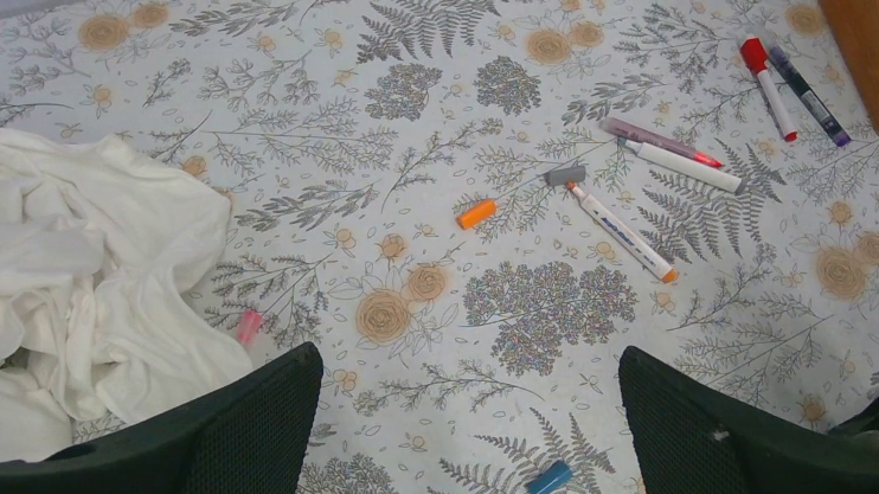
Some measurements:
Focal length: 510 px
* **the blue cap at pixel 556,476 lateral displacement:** 2.1 in to the right.
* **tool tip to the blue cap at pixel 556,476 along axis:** 1.6 in.
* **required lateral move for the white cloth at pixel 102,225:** Left.
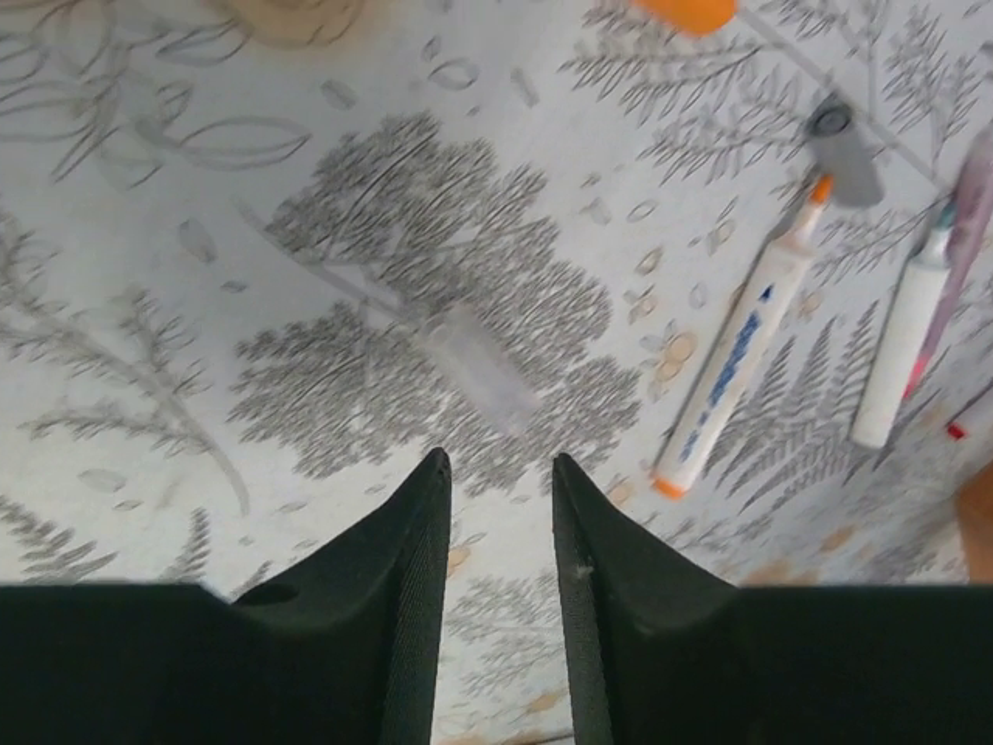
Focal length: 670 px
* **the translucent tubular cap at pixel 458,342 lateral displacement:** 0.4 in to the left.
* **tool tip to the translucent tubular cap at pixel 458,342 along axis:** 1.2 in.
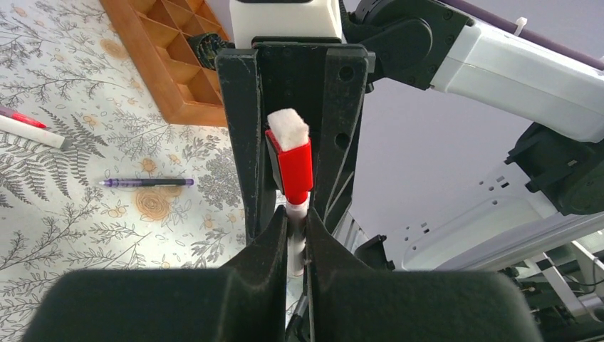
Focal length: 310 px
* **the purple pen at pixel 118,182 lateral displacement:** 7.9 in to the left.
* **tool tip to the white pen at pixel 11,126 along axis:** 5.2 in.
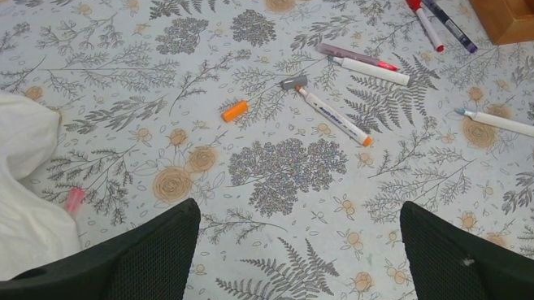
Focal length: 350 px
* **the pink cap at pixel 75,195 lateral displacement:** 9.1 in to the left.
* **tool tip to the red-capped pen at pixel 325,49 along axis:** 12.5 in.
